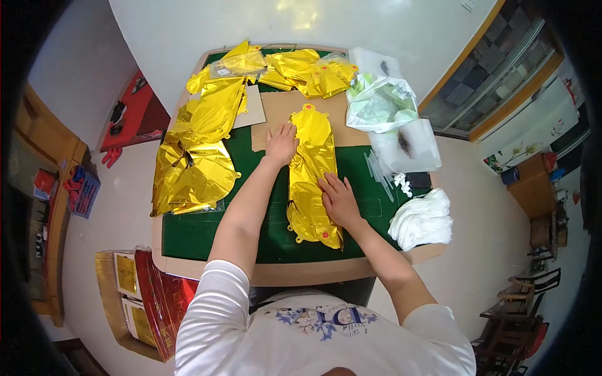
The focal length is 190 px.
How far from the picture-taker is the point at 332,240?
1.555ft

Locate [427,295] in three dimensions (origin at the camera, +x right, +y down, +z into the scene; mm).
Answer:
(237, 210, 264)

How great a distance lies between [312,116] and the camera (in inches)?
22.89

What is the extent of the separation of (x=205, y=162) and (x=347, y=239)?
437 millimetres

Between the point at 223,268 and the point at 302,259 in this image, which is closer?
the point at 223,268

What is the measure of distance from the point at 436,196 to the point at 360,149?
0.308 metres

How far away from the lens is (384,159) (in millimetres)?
564

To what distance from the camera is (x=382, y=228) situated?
49.8 centimetres

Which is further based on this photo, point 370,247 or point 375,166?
point 375,166

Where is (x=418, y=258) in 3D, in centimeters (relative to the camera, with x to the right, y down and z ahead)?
(98.9, 62.2, 134.4)

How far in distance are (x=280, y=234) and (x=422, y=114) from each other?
200.8 centimetres

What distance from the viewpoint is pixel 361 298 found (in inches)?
21.28

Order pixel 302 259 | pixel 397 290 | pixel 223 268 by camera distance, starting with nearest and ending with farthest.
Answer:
pixel 223 268 < pixel 397 290 < pixel 302 259

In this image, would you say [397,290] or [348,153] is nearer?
[397,290]

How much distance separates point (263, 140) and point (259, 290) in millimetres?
461

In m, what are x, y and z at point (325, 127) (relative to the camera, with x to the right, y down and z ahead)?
(0.069, -0.178, 0.571)

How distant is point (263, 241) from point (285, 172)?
19.6 cm

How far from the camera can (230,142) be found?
54.7 cm

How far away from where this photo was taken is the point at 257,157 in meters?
0.526

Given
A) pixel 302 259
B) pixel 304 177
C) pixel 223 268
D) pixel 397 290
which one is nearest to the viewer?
pixel 223 268

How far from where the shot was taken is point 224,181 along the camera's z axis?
48.1 centimetres

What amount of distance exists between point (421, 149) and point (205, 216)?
715 mm

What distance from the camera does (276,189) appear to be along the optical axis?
1.659 feet
